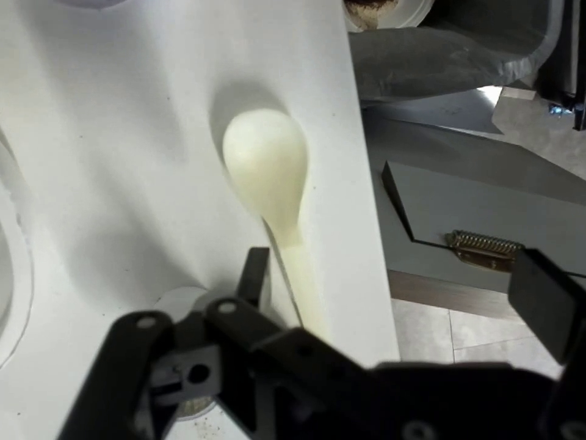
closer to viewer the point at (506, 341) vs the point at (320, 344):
The point at (320, 344).
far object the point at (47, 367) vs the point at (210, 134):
The point at (47, 367).
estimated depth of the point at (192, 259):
22 cm.
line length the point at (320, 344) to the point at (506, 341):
129 cm.
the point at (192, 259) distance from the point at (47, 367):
11 cm.
